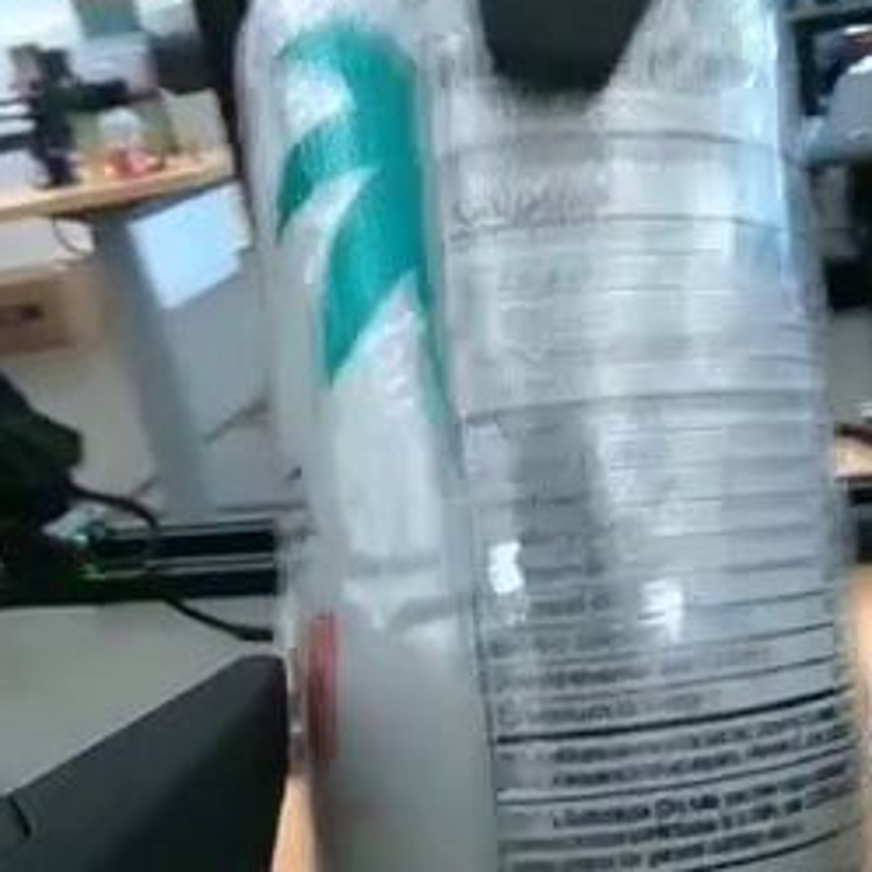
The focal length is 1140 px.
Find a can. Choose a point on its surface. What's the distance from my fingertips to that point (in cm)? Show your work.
Where the fingertips would meet: at (598, 689), depth ≈ 10.9 cm
Can: at (569, 457), depth ≈ 9.4 cm
Ahead = object depth − fingertip depth = 9.4 − 10.9 = -1.5 cm
Right of the fingertips ≈ -0.4 cm
Down from the fingertips ≈ -2.2 cm
Distance = √(ahead² + right² + down²) = √((-1.5)² + (-0.4)² + (-2.2)²) = 2.7 cm
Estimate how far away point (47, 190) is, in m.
2.16
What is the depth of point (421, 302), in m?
0.10
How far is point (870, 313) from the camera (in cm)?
99.7
